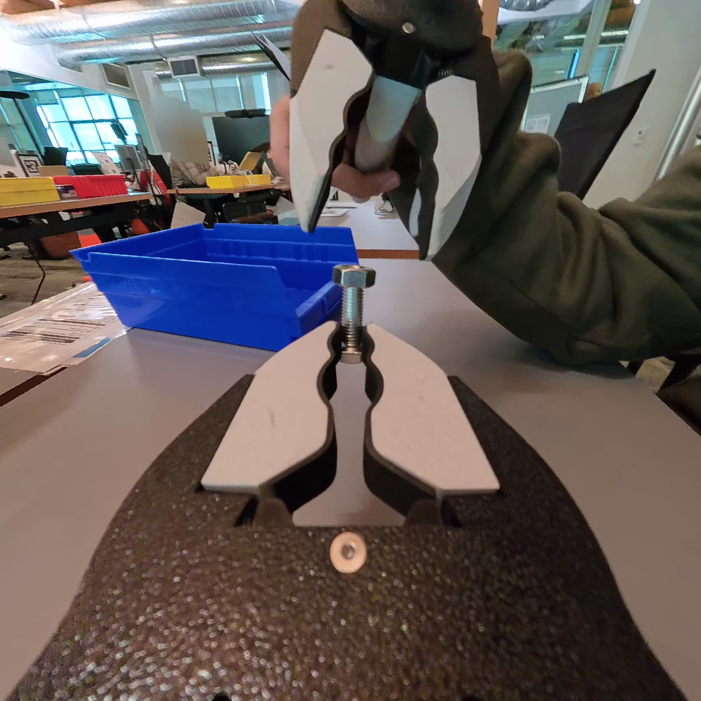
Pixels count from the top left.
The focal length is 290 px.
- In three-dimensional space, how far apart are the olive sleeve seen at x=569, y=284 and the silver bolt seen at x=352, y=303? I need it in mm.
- roughly 224mm
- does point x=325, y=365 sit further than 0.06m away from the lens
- yes
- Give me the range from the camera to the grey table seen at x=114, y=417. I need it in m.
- roughly 0.254m
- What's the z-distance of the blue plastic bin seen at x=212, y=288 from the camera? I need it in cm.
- roughly 30.7cm
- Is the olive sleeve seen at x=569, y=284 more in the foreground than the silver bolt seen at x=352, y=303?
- no
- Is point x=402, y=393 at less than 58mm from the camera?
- no
